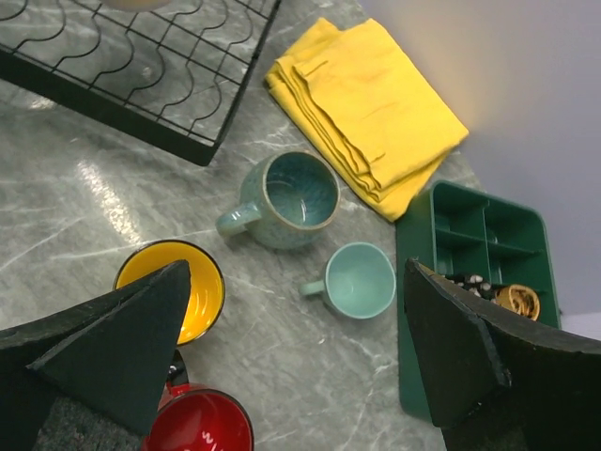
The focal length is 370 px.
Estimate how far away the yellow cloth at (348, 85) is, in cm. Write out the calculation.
Actual size ≈ 28.3 cm
Edges: (304, 34), (428, 178)
Size in the image = √((428 − 304)² + (178 − 34)²) = 190 px
Distance = focal length × actual size / size in the image = 370 × 28.3 / 190 = 55.1 cm
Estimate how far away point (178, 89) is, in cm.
44.8
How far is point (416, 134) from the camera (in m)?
0.57
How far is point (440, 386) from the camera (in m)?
0.10
